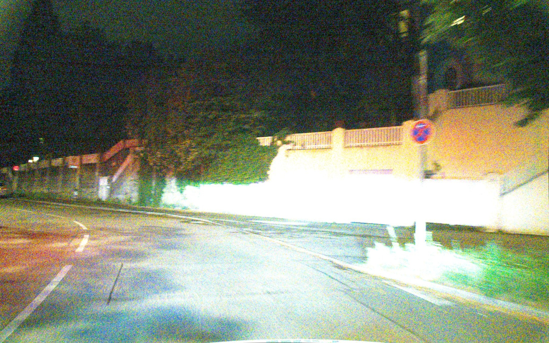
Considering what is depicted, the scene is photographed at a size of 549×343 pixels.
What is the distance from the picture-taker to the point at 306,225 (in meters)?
18.7

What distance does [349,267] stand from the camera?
8.52m

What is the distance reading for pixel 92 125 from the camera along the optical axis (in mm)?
35415

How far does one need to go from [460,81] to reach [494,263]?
67.2 feet

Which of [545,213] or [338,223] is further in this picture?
[338,223]

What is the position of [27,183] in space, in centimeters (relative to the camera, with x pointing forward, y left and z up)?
(4841, 2642, -144)

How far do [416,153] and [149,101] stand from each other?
17.0 m

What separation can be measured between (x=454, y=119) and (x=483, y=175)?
241cm

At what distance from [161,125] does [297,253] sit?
57.9 feet

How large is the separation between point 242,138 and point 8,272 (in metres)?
16.8

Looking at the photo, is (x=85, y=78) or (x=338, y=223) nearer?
(x=338, y=223)

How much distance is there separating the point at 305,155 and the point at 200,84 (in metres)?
7.06

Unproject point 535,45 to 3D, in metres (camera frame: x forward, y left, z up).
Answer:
(7.14, -3.96, 1.82)

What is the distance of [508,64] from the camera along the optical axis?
6156 millimetres

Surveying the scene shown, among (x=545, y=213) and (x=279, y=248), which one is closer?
(x=279, y=248)

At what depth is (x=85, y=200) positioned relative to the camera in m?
36.1

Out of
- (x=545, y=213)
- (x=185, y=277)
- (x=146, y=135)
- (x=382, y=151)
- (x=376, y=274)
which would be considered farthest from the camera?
(x=146, y=135)

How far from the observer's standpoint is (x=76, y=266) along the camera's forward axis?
7.90 m

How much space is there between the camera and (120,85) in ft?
124

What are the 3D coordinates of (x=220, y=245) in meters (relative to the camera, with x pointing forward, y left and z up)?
(11.24, 1.43, -1.79)

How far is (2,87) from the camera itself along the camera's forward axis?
71.9 meters

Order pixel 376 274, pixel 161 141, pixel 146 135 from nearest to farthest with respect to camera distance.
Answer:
pixel 376 274
pixel 161 141
pixel 146 135

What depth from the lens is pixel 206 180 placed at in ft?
80.3
